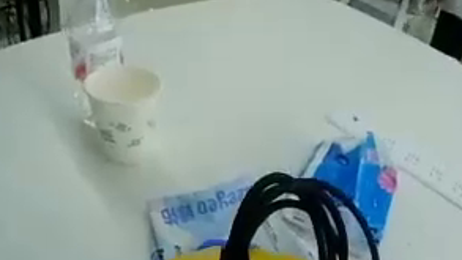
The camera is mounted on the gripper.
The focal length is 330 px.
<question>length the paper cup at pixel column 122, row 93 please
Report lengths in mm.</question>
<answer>The length of the paper cup at pixel column 122, row 93 is about 98 mm.</answer>
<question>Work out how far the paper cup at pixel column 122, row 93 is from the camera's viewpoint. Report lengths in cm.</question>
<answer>In camera coordinates, the paper cup at pixel column 122, row 93 has a depth of 31.0 cm.</answer>
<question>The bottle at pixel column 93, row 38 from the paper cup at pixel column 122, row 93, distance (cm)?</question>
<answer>A straight line from the bottle at pixel column 93, row 38 to the paper cup at pixel column 122, row 93 would be 6.4 cm long.</answer>
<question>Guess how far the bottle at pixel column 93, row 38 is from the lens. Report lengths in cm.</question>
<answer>The bottle at pixel column 93, row 38 lies at roughly 30.7 cm from the camera.</answer>
